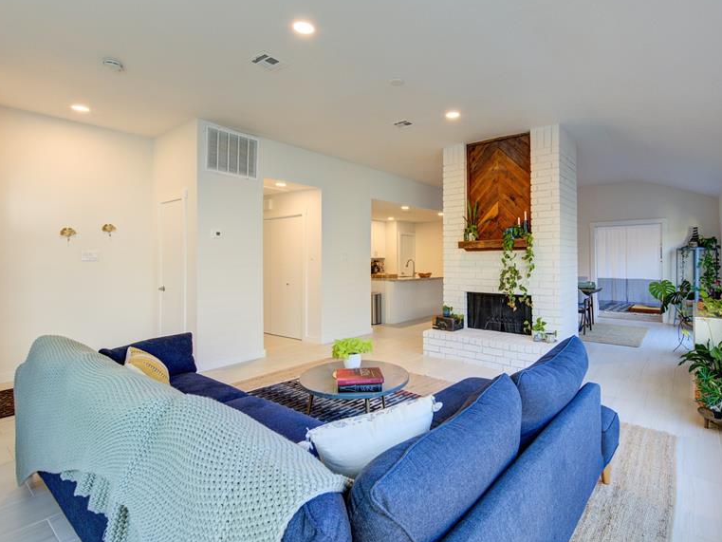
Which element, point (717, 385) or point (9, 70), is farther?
point (9, 70)

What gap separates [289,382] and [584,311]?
197 inches

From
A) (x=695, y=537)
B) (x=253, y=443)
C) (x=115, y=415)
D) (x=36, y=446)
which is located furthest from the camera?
(x=36, y=446)

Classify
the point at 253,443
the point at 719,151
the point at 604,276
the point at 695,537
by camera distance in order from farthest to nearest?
the point at 604,276
the point at 719,151
the point at 695,537
the point at 253,443

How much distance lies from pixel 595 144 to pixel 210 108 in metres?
4.57

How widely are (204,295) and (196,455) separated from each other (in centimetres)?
388

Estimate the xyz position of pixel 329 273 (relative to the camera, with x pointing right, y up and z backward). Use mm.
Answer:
(-426, -26, -5959)

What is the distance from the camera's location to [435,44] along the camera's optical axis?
2.56 metres

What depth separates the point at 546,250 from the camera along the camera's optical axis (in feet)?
14.3

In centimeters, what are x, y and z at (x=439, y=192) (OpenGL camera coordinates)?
(169, 166, -805)

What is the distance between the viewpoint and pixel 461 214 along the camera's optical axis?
5.12m

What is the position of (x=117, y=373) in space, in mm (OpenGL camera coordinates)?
(-966, -406, -1725)

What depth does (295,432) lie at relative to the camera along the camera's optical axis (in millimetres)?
2021

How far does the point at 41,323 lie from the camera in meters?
4.65

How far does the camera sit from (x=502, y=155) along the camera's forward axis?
472 cm

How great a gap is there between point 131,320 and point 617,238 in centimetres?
873

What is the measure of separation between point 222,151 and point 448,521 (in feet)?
15.0

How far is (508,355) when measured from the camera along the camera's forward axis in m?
4.39

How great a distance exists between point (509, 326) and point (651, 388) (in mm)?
1593

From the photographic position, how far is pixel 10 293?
448 centimetres

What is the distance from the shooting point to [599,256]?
317 inches

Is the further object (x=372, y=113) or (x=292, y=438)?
(x=372, y=113)

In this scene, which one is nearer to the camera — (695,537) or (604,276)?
(695,537)
